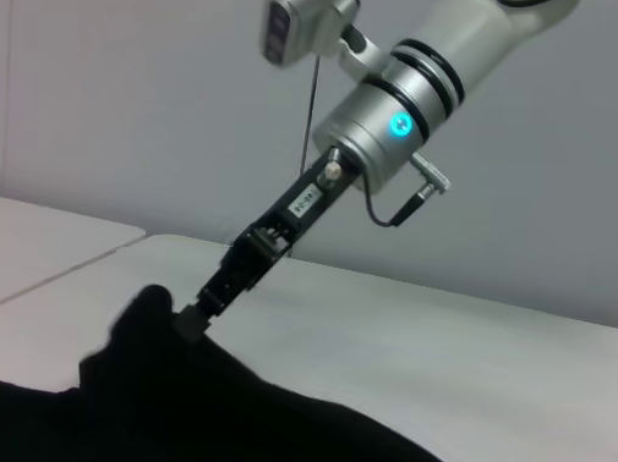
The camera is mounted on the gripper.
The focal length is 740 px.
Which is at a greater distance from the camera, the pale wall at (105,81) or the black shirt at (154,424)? pale wall
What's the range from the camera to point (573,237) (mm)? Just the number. 792
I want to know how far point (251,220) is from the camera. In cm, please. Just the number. 86.7
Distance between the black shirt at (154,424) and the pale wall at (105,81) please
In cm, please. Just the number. 53.9
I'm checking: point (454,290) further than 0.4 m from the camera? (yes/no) Yes.
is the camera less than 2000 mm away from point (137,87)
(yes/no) Yes.
